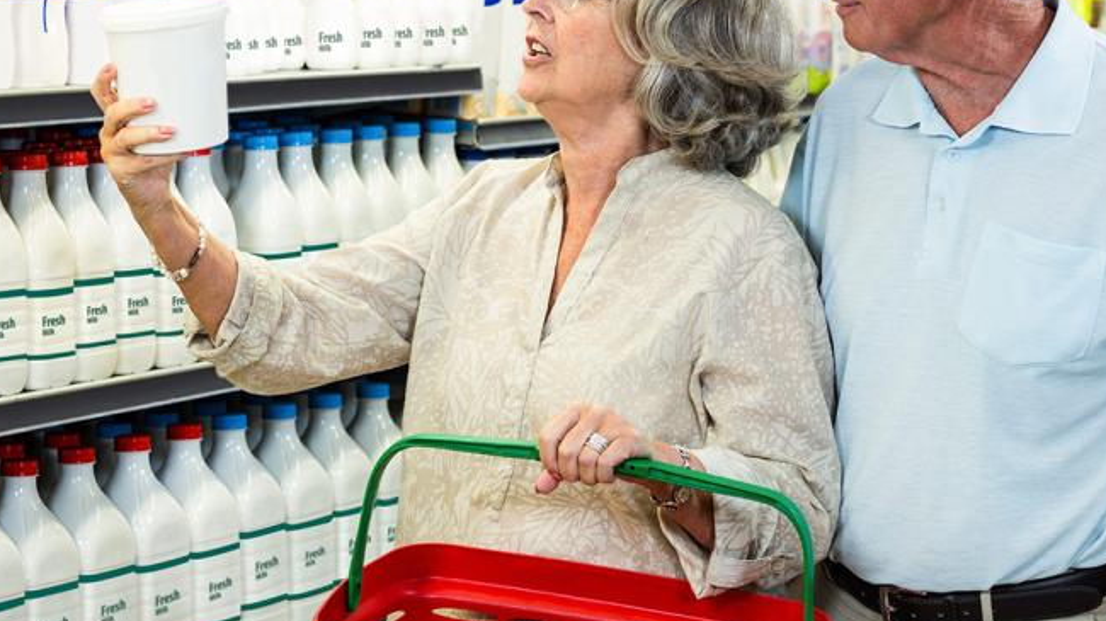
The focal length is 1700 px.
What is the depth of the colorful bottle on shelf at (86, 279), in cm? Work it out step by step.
Opposite edges: (71, 148), (101, 379)
Physical size: about 36.9 cm
Size in the image = sqrt((101 - 71)^2 + (379 - 148)^2) = 233 px
Depth = focal length * physical size / size in the image = 1700 * 36.9 / 233 = 269.2 cm
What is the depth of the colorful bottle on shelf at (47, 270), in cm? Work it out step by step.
Opposite edges: (34, 151), (56, 388)
Physical size: about 36.8 cm
Size in the image = sqrt((56 - 34)^2 + (388 - 151)^2) = 238 px
Depth = focal length * physical size / size in the image = 1700 * 36.8 / 238 = 262.9 cm
